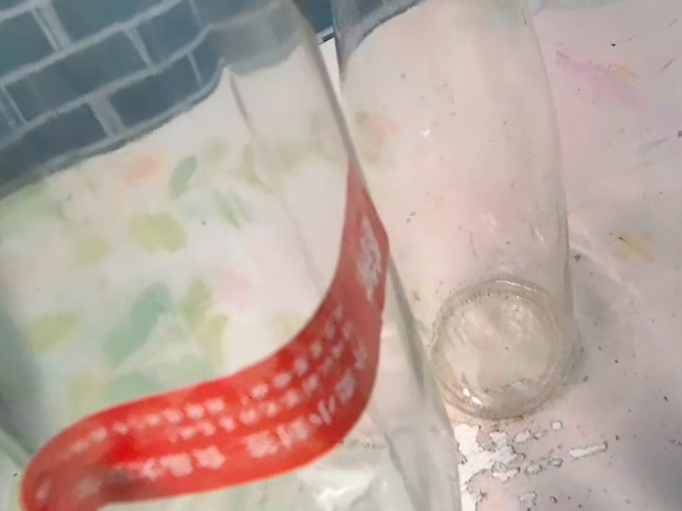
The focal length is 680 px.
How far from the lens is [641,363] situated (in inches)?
12.49

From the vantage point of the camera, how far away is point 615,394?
1.026ft

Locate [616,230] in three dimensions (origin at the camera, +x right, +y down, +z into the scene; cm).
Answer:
(15.2, -1.4, 36.3)

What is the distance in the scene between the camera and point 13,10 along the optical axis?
93 mm

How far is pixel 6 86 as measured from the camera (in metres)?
0.096

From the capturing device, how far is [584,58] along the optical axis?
44.9cm

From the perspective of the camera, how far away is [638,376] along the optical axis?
0.314m

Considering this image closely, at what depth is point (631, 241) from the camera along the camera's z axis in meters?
0.356

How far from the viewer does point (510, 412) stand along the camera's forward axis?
1.053 feet

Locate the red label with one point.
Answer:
[223, 426]
